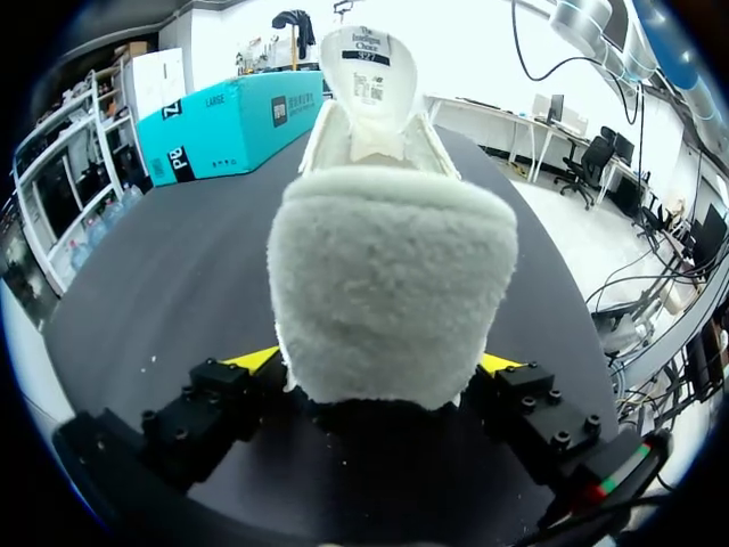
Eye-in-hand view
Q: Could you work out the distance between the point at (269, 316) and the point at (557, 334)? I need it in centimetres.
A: 21.0
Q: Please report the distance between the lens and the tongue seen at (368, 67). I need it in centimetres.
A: 10.2
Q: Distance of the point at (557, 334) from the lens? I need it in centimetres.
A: 13.6
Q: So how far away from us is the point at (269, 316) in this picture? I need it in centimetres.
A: 14.7
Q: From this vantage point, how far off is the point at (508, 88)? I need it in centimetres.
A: 199.1
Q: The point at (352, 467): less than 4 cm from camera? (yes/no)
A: No.
